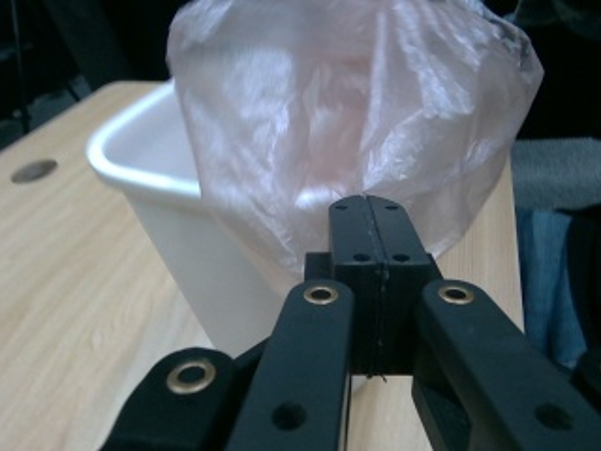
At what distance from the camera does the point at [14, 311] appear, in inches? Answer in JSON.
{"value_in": 12.8}
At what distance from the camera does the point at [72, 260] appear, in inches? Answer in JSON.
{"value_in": 14.2}
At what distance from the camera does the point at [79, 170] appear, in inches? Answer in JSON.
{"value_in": 18.8}
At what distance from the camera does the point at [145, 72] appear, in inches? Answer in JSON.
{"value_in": 59.8}
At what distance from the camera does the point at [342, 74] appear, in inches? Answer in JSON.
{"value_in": 6.3}
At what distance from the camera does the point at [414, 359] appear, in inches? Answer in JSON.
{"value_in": 3.3}
